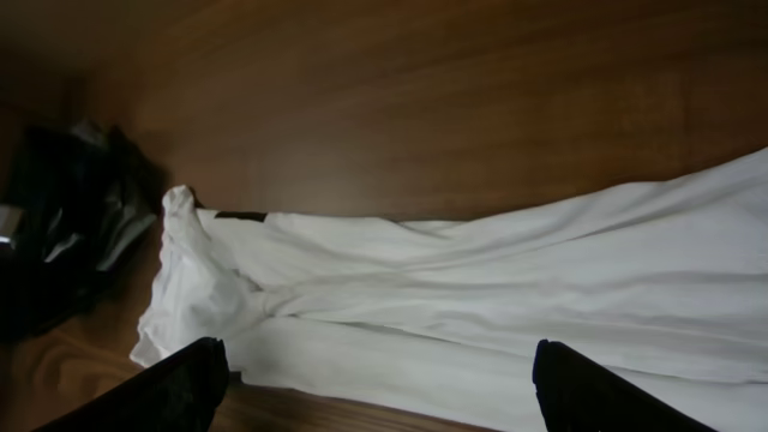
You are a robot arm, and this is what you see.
Query: Test item: indicate whether the white cloth at (369, 310) is located left or right of the gripper.
Result: left
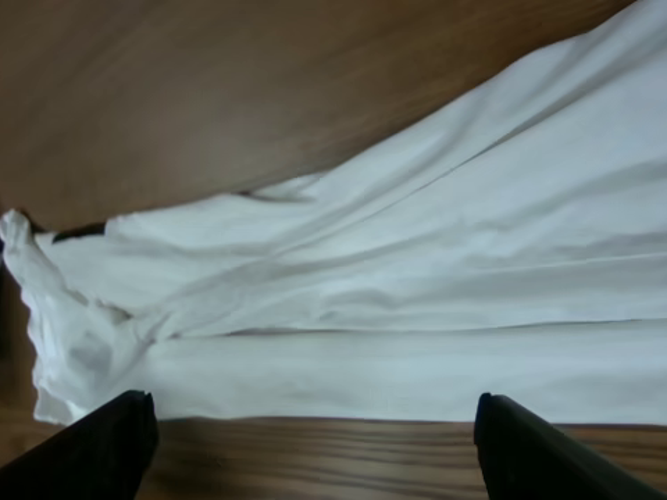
Query: Test item: indicate whether the white cloth at (549, 217) is located left or right of the gripper.
Result: right
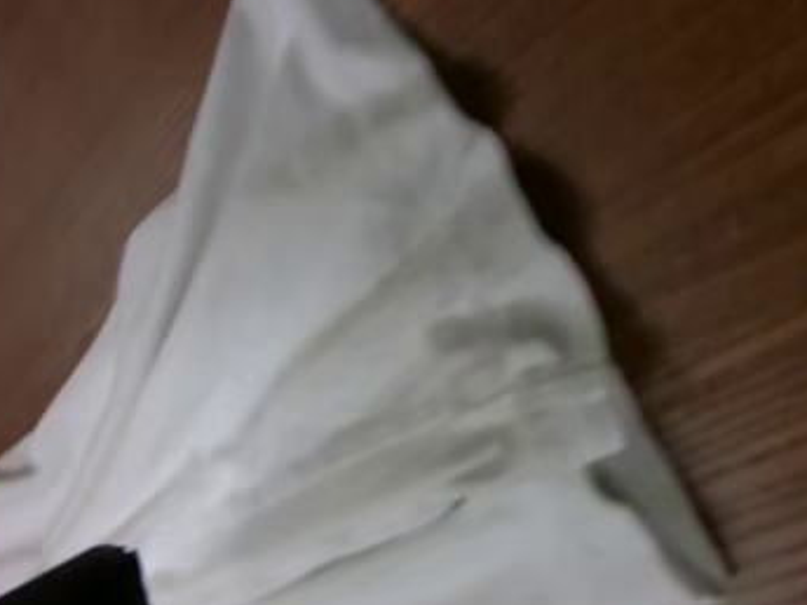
Query: Test item: indicate whether the white cloth at (338, 425) is located left or right of the gripper.
Result: left
